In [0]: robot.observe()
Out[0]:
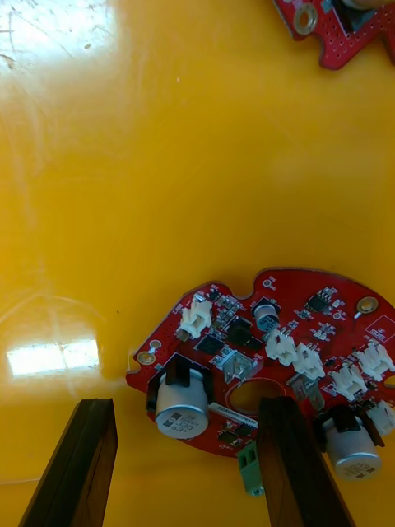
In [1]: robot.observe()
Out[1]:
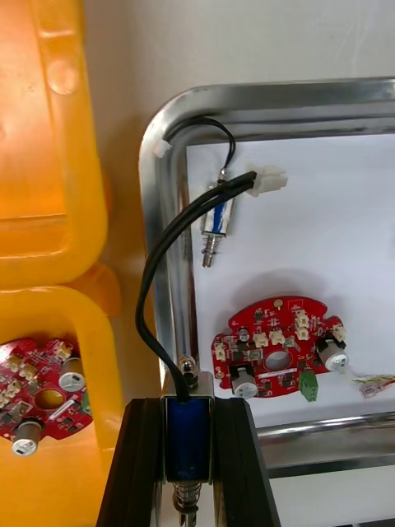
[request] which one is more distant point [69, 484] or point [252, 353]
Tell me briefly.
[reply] That would be point [69, 484].
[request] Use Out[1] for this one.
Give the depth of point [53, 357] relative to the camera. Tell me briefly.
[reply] About 21.0 cm.
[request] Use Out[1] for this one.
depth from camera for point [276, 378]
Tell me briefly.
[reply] It's about 23.6 cm away.
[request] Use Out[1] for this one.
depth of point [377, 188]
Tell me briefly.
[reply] Around 20.5 cm.
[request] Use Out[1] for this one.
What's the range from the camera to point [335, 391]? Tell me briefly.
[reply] I'd estimate 24.8 cm.
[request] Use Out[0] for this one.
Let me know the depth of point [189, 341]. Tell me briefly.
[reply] I'd estimate 10.0 cm.
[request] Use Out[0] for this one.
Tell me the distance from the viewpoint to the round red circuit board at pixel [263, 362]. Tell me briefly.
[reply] The camera is 10.4 cm from the round red circuit board at pixel [263, 362].
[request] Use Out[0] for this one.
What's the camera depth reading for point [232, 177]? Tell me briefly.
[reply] It's 9.3 cm away.
